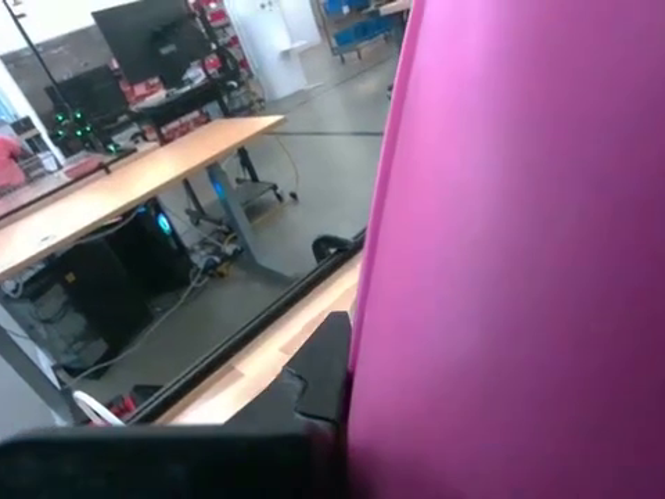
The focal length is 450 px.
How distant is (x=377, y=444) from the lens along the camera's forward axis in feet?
0.20

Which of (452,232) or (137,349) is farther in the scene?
(137,349)

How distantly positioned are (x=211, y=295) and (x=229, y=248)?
34.4 centimetres

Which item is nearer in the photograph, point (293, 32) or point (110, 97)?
point (110, 97)

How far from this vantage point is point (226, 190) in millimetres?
2338

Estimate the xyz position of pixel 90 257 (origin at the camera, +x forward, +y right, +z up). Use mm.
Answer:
(2201, -1199, -38)

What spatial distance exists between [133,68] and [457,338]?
304.4 cm

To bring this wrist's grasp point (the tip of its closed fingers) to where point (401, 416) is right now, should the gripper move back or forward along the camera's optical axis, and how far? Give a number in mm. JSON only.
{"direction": "back", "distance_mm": 51}

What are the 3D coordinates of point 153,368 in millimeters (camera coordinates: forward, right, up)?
(2133, -862, -569)

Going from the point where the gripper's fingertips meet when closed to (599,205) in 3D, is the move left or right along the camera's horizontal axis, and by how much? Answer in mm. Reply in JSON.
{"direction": "right", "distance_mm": 21}

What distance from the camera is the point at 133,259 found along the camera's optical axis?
2470 mm

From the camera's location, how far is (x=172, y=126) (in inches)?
112.68

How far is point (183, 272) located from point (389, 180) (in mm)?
2779

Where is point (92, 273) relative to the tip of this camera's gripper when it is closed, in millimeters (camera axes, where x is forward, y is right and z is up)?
(2099, -1206, -101)

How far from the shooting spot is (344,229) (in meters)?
2.71

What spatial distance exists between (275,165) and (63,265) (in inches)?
75.43

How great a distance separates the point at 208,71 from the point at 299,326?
253.2 cm

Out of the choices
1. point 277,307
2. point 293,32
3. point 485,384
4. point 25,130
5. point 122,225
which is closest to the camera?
point 485,384

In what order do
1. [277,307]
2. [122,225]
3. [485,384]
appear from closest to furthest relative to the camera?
1. [485,384]
2. [277,307]
3. [122,225]

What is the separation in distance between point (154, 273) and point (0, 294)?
768mm

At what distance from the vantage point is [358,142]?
3.93 metres

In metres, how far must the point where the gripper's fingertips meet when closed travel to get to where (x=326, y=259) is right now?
0.63

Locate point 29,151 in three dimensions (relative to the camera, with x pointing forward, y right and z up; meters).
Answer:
(2.659, -1.820, 0.587)

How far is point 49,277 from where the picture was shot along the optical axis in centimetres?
203.4

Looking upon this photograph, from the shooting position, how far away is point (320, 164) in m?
3.77

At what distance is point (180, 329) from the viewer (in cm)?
233.4

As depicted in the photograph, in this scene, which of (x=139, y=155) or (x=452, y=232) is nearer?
(x=452, y=232)
